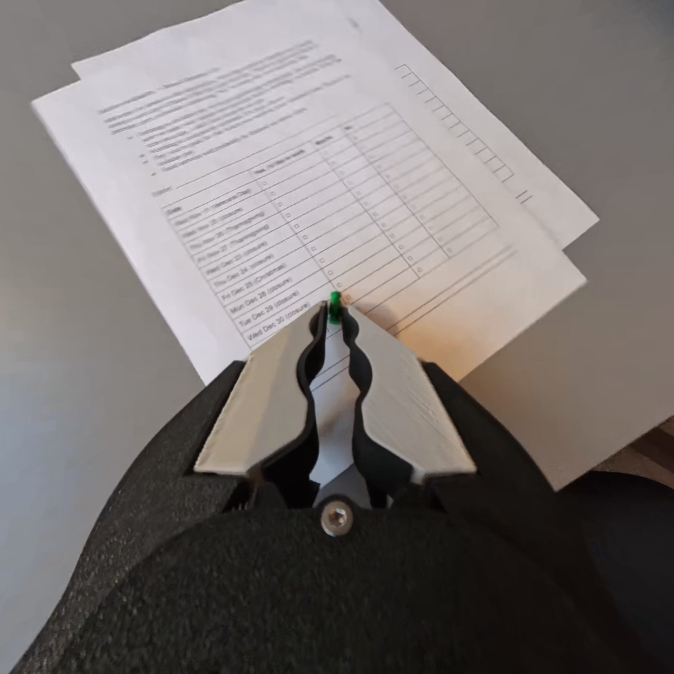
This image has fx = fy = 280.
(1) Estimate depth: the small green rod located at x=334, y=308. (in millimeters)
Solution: That's 147mm.
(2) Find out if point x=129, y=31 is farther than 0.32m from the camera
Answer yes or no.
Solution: No.
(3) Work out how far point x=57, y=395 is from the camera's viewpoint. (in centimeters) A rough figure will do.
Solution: The camera is 13cm from point x=57, y=395.
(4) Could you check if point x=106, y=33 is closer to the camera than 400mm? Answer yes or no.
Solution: Yes.
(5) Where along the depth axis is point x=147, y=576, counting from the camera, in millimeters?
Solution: About 45mm.
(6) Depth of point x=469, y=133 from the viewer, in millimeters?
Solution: Maybe 195mm.
